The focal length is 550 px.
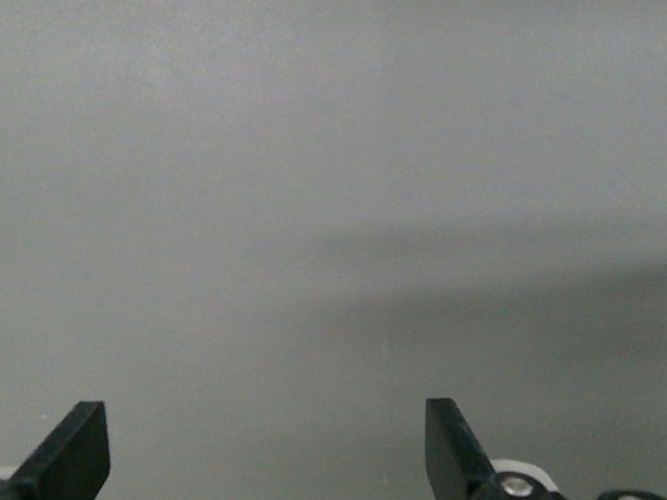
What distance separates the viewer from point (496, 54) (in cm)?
52.5

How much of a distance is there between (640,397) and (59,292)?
0.642m

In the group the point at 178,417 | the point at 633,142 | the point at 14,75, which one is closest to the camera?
the point at 14,75

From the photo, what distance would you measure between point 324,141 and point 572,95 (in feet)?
0.808

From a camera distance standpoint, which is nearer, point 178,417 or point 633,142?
point 633,142

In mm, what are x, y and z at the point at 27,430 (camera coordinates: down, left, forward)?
(202, 343, 597)

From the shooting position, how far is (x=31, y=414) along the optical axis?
0.592 metres

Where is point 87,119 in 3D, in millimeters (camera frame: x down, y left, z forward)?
(-129, 242, 518)

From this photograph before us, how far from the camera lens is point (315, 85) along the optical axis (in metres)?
0.523

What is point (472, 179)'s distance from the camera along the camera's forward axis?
21.84 inches

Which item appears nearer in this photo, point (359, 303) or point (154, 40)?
point (154, 40)

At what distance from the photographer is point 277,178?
54.3cm

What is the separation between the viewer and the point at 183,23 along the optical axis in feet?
1.647

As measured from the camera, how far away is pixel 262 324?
0.581 m

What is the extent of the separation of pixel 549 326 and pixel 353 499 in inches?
11.61

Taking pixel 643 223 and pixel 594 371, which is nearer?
pixel 643 223

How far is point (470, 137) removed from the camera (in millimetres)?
544

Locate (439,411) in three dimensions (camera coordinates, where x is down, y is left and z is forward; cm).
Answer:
(4.2, -2.7, 14.5)

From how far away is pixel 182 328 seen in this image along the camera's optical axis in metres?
0.577

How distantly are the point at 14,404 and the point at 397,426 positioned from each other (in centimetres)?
42.5

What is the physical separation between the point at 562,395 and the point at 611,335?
0.083 meters

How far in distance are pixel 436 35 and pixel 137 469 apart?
1.855 ft

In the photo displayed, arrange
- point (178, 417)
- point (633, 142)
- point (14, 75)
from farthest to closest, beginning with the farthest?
point (178, 417)
point (633, 142)
point (14, 75)
